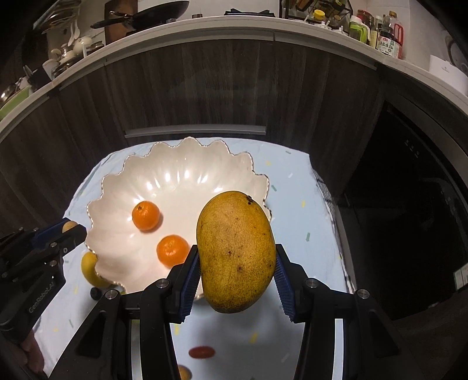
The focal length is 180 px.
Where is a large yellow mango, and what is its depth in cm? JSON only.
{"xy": [235, 252], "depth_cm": 9.3}
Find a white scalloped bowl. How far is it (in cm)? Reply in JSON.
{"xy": [187, 173], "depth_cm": 32.8}
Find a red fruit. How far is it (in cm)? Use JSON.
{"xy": [201, 352], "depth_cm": 15.1}
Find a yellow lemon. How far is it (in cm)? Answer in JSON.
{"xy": [88, 269], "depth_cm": 17.1}
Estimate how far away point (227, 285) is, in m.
0.088
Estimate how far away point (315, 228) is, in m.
0.266
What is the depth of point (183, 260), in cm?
21.5
